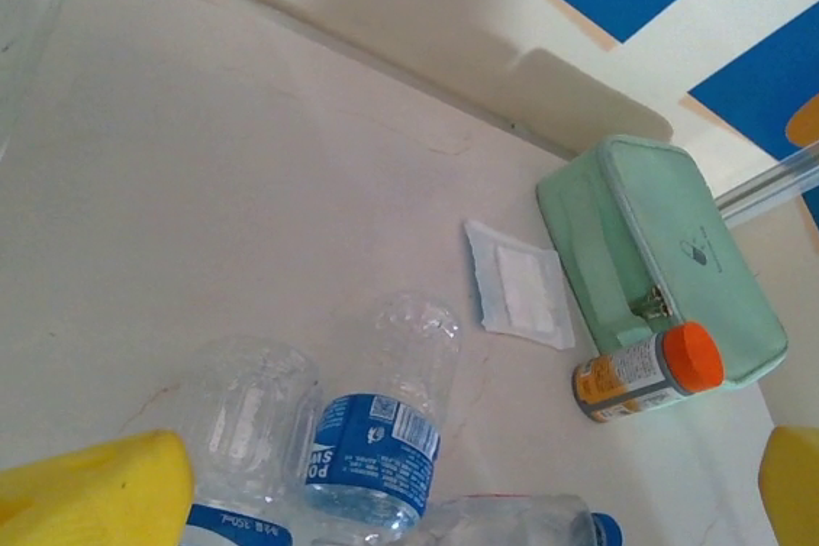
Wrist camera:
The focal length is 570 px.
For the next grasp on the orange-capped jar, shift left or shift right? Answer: Right.
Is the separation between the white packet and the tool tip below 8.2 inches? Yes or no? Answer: No.
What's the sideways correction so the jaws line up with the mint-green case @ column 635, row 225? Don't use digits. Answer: Right by six inches.
